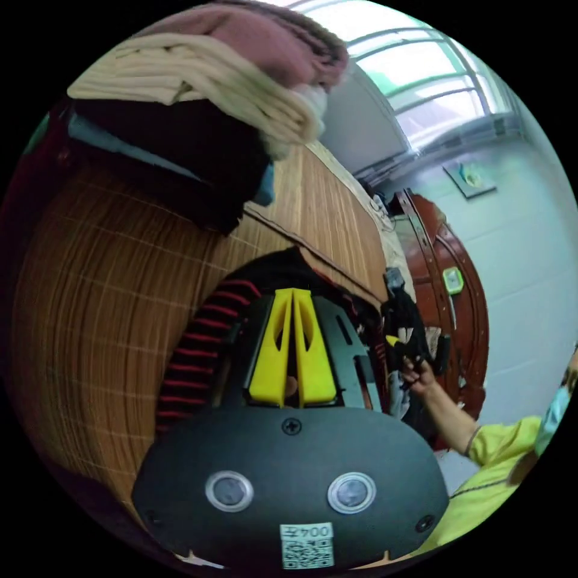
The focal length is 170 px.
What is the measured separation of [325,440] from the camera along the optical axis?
4.2 centimetres

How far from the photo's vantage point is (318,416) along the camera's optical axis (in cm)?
4.8

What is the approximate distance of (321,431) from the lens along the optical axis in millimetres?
44

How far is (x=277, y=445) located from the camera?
41mm

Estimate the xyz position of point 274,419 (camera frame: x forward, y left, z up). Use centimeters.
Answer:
(4.8, 0.6, -4.1)

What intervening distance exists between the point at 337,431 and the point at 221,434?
0.125 ft

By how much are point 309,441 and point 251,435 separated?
0.019 meters

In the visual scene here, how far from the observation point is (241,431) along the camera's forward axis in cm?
4.3

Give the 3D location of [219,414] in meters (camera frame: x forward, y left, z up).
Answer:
(0.047, 0.025, -0.042)

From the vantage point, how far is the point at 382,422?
0.045 meters

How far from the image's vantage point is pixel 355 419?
1.83 inches

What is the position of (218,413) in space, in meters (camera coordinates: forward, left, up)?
(0.048, 0.025, -0.041)

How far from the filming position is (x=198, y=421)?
44mm

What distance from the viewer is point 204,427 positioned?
0.140ft
